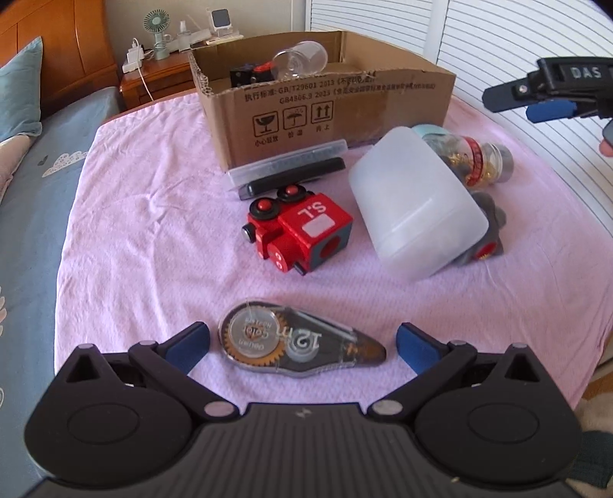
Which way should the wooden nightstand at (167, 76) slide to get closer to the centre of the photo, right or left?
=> right
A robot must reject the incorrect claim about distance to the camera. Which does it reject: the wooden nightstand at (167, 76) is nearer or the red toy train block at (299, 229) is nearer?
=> the wooden nightstand is nearer
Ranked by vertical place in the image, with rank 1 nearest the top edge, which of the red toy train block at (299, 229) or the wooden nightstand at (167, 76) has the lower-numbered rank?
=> the wooden nightstand
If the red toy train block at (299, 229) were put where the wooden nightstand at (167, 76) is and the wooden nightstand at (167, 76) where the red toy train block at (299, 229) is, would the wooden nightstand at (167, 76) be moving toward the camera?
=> yes
